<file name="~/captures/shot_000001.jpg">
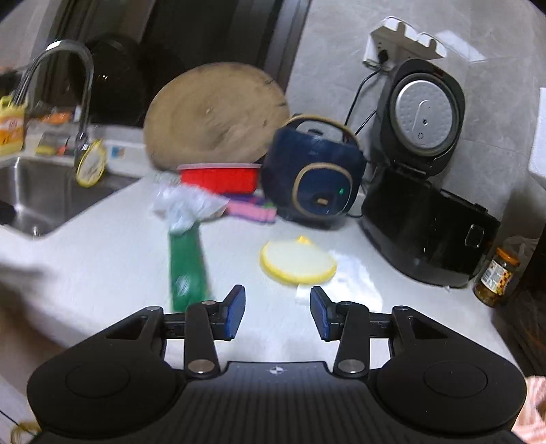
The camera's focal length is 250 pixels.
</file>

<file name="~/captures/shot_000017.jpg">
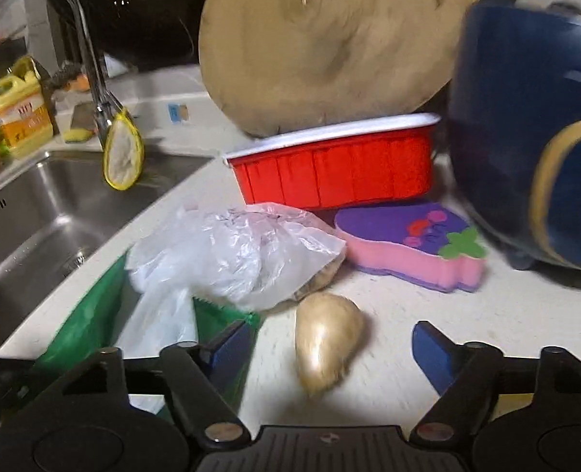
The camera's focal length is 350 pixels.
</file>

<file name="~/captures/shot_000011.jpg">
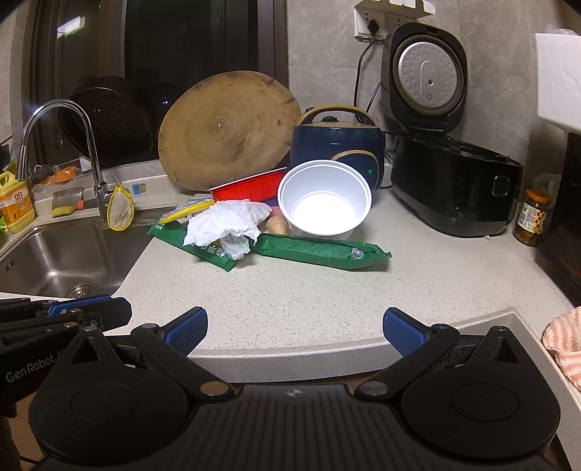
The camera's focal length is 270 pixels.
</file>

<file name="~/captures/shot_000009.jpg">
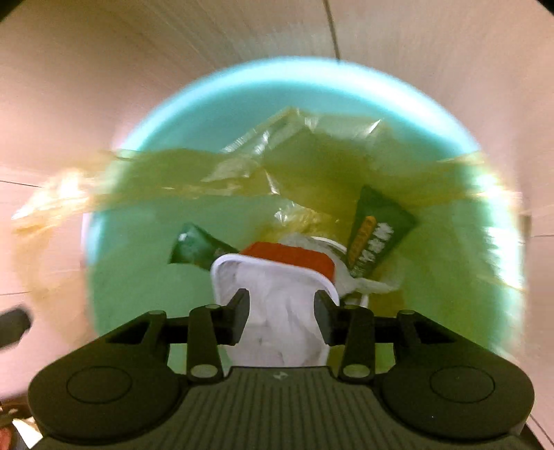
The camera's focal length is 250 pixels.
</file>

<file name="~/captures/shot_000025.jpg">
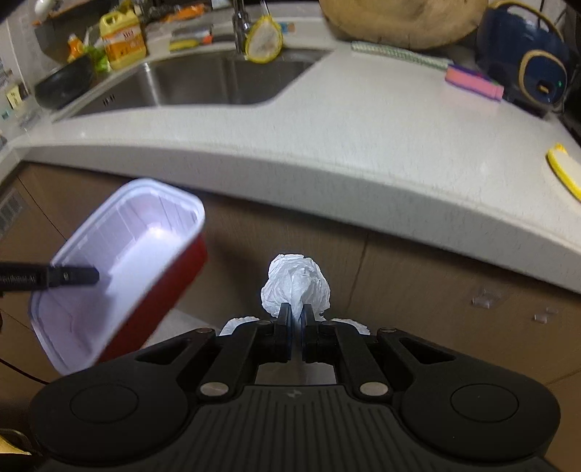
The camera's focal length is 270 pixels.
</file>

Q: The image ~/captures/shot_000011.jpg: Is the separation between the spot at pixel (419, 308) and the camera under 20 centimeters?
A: No.
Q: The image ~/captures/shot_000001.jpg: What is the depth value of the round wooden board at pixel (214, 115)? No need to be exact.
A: Roughly 59 centimeters.
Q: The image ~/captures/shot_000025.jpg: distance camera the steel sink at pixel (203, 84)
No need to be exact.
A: Roughly 66 centimeters.
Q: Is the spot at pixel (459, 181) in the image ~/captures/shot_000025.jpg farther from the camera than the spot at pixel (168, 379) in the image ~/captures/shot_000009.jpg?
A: Yes.
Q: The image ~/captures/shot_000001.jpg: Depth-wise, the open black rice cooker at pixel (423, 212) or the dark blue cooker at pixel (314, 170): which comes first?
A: The open black rice cooker.
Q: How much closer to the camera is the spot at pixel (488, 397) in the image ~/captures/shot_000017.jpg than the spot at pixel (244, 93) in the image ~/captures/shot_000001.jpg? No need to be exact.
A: 52 centimeters.
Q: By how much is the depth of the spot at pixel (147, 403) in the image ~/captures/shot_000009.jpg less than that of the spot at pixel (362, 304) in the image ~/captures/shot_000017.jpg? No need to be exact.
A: 19 centimeters.
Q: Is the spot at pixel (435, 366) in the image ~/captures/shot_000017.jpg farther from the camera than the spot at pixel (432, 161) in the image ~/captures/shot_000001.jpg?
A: No.
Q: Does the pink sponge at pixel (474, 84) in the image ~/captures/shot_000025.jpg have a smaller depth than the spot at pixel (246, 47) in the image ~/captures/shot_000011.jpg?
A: Yes.
